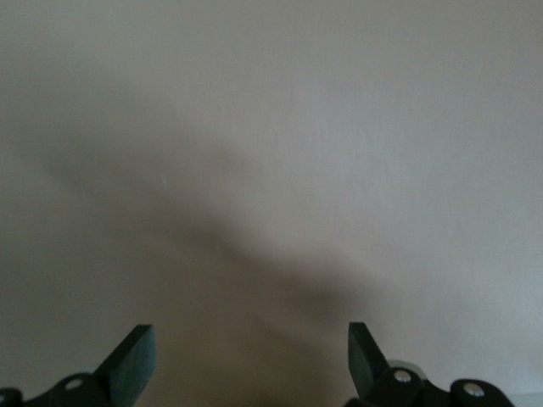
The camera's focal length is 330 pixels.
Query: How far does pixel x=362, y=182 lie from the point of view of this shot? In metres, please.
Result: 0.249
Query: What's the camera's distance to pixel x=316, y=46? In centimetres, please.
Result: 22.5
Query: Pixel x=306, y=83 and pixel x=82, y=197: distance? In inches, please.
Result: 7.1
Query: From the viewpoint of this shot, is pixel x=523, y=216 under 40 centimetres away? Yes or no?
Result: yes
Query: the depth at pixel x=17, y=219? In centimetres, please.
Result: 23.4
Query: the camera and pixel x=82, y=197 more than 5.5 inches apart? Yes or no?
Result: yes
